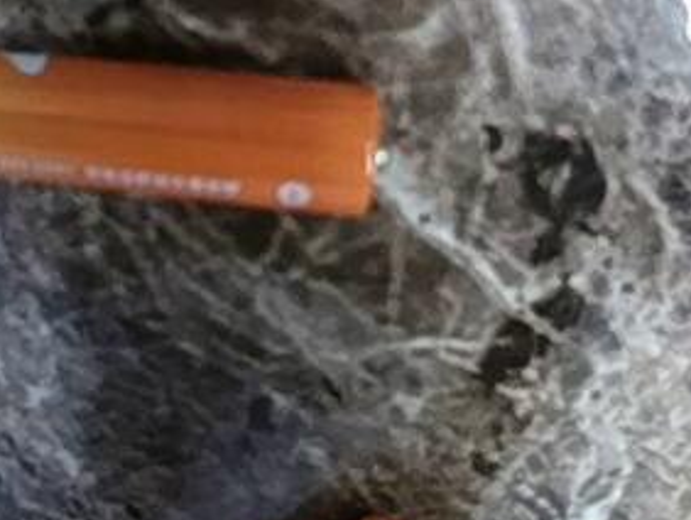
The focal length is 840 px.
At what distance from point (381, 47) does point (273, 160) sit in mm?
14

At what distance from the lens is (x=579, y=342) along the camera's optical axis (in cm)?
8.1

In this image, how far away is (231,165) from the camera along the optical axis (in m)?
0.061

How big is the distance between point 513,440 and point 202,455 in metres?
0.033

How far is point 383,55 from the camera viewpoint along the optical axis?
66mm

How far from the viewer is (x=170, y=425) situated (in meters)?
0.087

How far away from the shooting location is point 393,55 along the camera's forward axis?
0.066 m

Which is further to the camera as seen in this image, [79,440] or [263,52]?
[79,440]

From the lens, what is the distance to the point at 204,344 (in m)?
0.081

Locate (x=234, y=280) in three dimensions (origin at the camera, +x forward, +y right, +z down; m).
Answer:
(0.077, -0.010, 0.002)

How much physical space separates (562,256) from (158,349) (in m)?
0.040

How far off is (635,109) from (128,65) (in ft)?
0.139

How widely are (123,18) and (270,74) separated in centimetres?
1.3

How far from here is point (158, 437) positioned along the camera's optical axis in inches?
3.45

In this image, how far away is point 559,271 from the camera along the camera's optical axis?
0.077 metres

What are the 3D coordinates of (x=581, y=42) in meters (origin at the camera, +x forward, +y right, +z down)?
(0.066, 0.020, -0.017)

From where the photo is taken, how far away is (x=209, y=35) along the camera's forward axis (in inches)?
2.57

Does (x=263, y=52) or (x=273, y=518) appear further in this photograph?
(x=273, y=518)

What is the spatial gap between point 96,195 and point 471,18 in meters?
0.036

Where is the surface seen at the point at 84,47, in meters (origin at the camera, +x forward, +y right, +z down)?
(0.066, -0.022, -0.017)

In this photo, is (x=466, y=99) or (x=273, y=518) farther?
(x=273, y=518)
